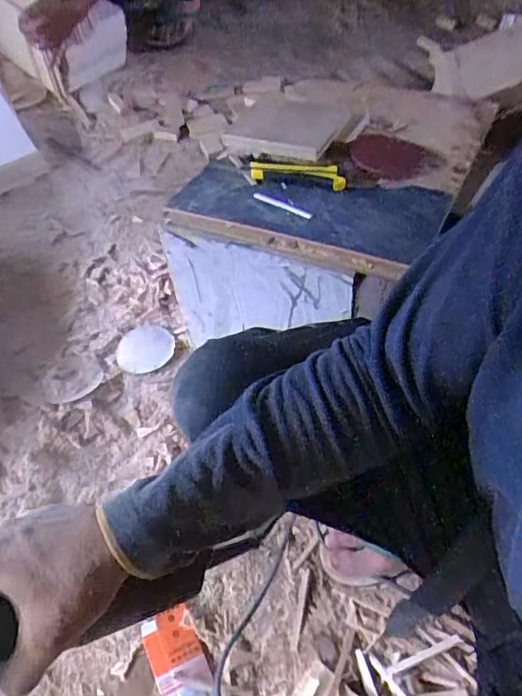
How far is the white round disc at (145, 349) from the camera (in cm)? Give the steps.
Edges: (116, 350), (174, 350)
Physical size across the view ≈ 9.7 cm
Apparent size = 174 - 116 = 58 px
Focal length ≈ 540 px
Distance = focal length × physical size / apparent size = 540 × 9.7 / 58 = 90.3 cm
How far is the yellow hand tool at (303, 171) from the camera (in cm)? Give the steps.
Edges: (250, 174), (346, 178)
Physical size across the view ≈ 12.9 cm
Apparent size = √((346 - 250)² + (178 - 174)²) = 96 px
Distance = focal length × physical size / apparent size = 540 × 12.9 / 96 = 72.6 cm
